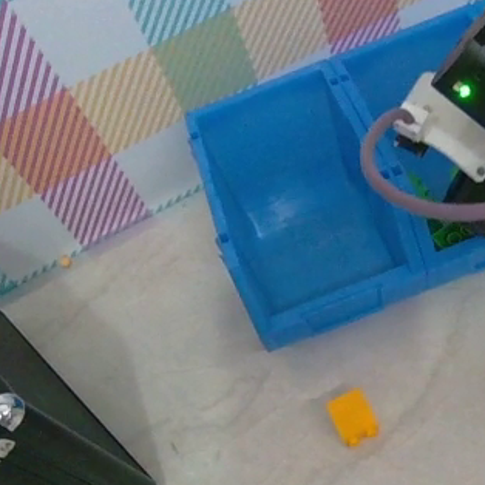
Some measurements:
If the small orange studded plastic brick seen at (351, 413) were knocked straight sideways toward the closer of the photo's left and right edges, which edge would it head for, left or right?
right
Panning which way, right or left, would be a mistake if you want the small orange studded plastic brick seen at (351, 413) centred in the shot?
left
